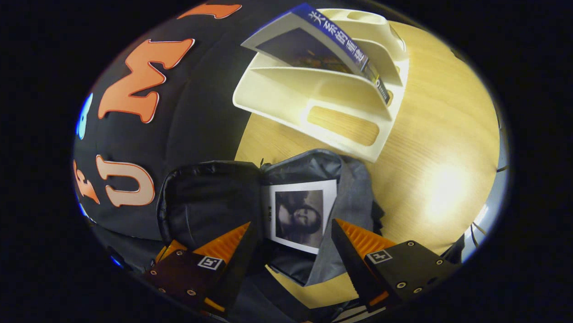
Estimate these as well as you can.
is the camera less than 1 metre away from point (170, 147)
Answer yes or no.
Yes
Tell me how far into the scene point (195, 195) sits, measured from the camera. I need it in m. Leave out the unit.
0.207
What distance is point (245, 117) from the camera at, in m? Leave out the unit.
0.600
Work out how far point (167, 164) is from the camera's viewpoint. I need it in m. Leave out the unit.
0.456
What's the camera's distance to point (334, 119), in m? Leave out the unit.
0.307
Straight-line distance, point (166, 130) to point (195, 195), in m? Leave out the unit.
0.403
